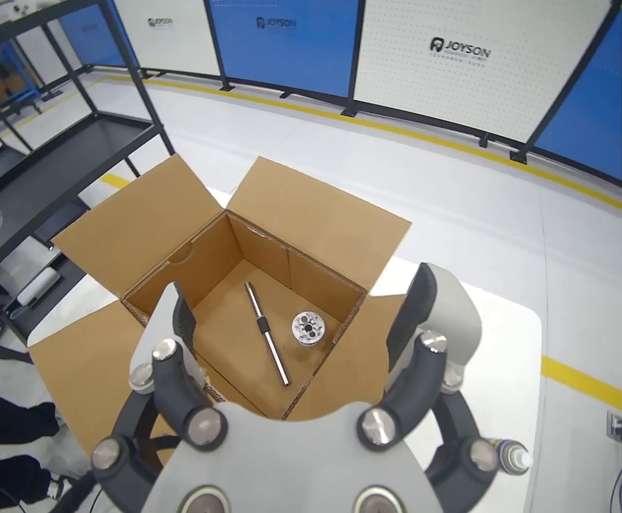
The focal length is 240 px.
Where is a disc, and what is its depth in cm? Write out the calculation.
Location: (306, 330)
Endpoints: (296, 315), (320, 340)
Apparent size = √((320 − 296)² + (340 − 315)²) = 35 px
Actual size ≈ 6.0 cm
Distance from the camera = focal length × actual size / apparent size = 240 × 6.0 / 35 = 41.1 cm
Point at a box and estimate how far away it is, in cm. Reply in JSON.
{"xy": [302, 204], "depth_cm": 39.4}
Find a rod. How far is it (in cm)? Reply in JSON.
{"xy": [266, 334], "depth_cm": 45.2}
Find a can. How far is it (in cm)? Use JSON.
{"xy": [509, 456], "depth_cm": 28.2}
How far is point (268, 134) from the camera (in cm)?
203.2
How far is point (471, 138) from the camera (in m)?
1.96
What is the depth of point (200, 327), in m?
0.47
